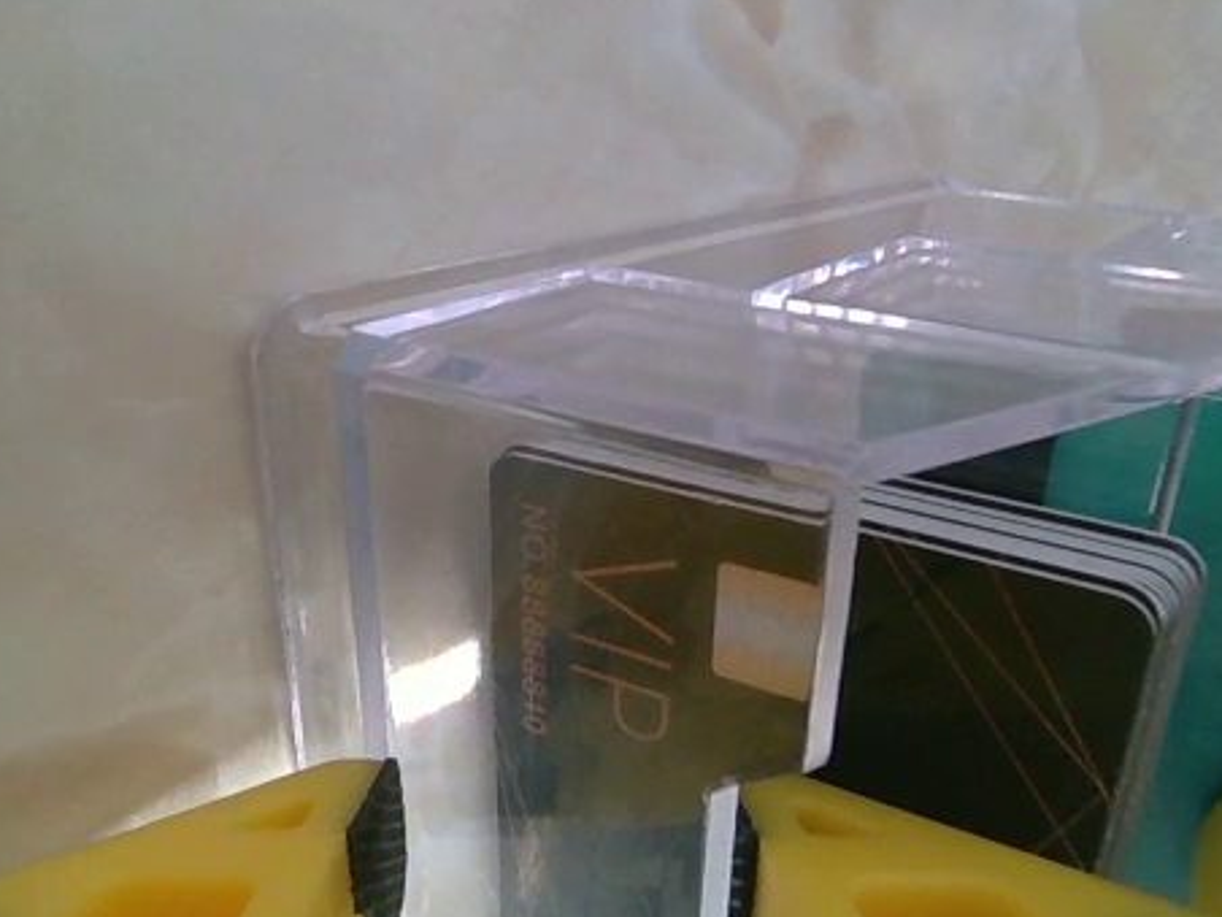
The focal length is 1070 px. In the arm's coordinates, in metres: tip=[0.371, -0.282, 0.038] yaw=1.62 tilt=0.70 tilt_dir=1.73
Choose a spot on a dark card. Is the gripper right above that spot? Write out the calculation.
Dark card: pixel (617, 664)
Where the gripper would land: (413, 698)
Offset right in the image ≈ 0.011 m
Offset up in the image ≈ 0.009 m
Image right, in the arm's axes = (cos(yaw), sin(yaw)) = (cos(1.62), sin(1.62)) = (-0.049, 0.999)
Image up, in the arm's axes = (-sin(yaw), cos(yaw)) = (-0.999, -0.049)
Move = offset right × image right + offset up × image up = 0.011 × (-0.049, 0.999) + 0.009 × (-0.999, -0.049) = (-0.010, 0.011) m
Target = tip + move = (0.371, -0.282) + (-0.010, 0.011) = (0.361, -0.271) m
Distance to move = √((-0.010)² + 0.011²) = 0.015 m
Lined up (within 0.02 m)? 0.015 < 0.02, so yes
